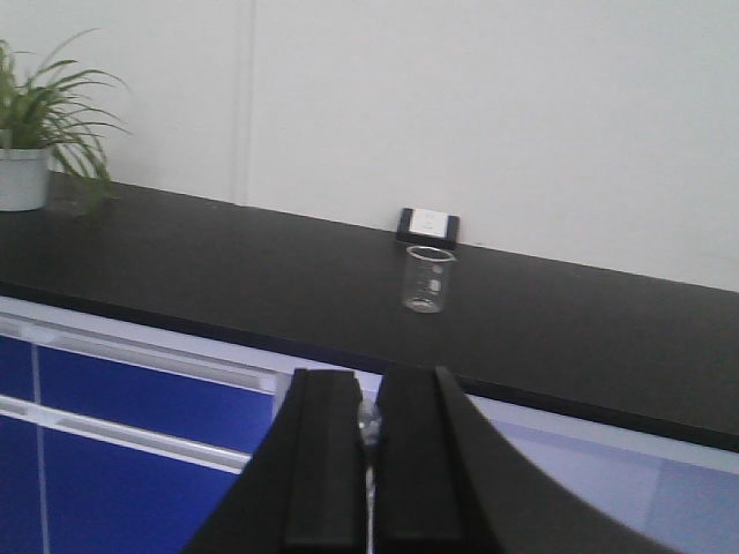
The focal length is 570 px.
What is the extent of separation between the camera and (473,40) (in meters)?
1.320

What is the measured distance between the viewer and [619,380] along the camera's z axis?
2.652ft

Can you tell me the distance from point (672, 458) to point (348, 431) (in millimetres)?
789

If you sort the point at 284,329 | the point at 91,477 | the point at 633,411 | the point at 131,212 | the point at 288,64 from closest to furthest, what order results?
the point at 633,411 → the point at 284,329 → the point at 91,477 → the point at 131,212 → the point at 288,64

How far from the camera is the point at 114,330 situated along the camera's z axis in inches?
33.27

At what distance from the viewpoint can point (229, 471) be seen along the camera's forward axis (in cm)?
89.8

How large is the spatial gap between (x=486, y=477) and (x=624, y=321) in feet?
3.506

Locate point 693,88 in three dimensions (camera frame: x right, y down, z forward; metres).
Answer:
(0.714, -0.383, 1.266)

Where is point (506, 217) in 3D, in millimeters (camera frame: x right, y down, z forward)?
(340, -109, 1414)

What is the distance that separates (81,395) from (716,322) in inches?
45.11

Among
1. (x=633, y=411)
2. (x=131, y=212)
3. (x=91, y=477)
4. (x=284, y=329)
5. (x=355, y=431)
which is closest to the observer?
(x=355, y=431)

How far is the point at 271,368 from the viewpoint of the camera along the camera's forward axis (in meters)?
0.814

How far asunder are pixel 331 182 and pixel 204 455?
77.8cm

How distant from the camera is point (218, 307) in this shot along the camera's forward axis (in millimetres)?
875

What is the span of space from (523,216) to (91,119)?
45.69 inches

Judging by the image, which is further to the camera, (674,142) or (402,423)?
(674,142)

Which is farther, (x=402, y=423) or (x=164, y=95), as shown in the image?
(x=164, y=95)

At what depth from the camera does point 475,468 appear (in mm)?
81

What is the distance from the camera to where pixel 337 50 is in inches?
54.26

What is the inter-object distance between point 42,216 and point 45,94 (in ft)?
0.817

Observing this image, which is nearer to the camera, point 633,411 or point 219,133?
point 633,411

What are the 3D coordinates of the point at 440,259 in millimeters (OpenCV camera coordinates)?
(121, -4, 962)

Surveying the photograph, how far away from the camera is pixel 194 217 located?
1.338 metres
